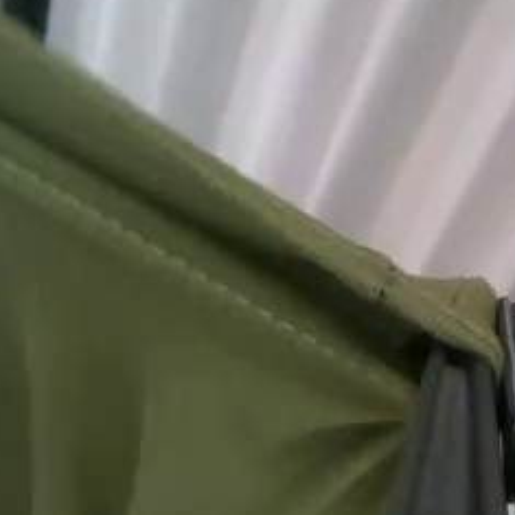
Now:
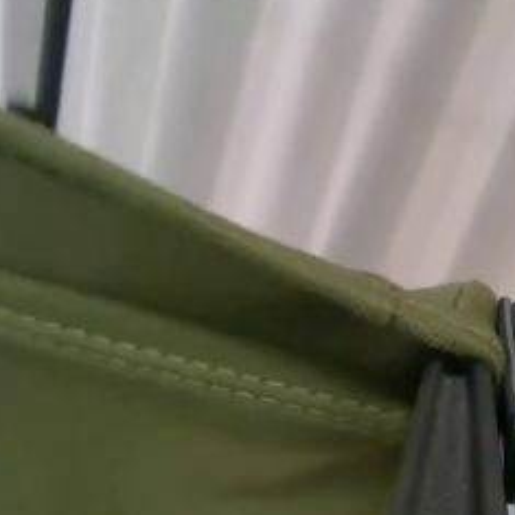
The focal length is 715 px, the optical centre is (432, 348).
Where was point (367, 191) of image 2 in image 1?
[393, 86]
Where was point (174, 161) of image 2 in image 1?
[196, 38]
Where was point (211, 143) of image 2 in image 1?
[235, 21]
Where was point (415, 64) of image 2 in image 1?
out of view
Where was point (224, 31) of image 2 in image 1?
out of view
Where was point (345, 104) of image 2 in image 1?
out of view
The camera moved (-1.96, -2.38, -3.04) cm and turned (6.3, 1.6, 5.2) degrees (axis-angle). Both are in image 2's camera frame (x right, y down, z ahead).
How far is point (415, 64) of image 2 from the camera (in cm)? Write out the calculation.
Same point in image 1: out of view, so can't triangulate
Estimated depth ≈ 122.5 cm
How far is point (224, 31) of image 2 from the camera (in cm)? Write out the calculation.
Same point in image 1: out of view, so can't triangulate
Estimated depth ≈ 132.5 cm
